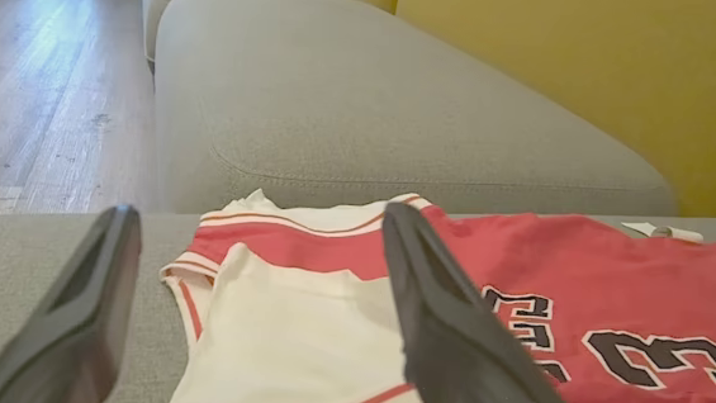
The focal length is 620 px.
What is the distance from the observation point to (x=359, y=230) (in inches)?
16.29

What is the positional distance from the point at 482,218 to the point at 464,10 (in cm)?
99.2

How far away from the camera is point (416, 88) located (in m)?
0.838

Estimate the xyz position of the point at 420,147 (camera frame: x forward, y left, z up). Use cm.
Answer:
(67.6, -6.4, 5.8)

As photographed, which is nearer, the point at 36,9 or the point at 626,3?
the point at 626,3

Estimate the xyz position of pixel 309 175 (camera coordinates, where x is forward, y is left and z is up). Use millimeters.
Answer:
(611, 48, 26)

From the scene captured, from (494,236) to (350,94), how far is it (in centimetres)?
38.1

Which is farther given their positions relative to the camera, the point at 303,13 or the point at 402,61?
the point at 303,13

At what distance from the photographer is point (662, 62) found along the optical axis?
2.802 ft

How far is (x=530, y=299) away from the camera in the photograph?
365 millimetres

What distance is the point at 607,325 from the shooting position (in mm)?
354

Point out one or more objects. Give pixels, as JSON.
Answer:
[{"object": "jersey", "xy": [587, 401]}]

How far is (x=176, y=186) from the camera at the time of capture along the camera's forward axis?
2.172ft

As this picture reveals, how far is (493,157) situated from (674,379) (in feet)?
1.305

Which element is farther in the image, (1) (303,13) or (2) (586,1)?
(1) (303,13)

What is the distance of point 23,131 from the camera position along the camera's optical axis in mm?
1365

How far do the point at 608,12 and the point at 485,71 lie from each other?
0.192 metres

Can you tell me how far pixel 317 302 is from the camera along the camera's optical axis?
320 mm
